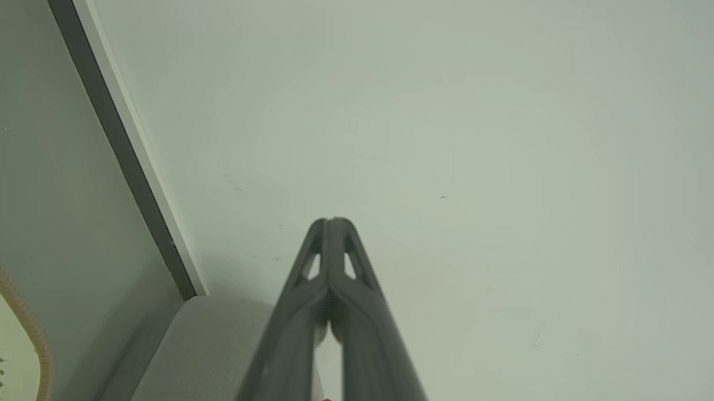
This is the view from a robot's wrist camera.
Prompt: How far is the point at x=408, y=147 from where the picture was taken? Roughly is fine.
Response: Somewhere near 67cm.

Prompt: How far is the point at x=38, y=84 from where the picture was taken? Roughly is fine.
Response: Close to 53cm.

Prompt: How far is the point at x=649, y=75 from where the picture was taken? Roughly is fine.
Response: About 59cm.

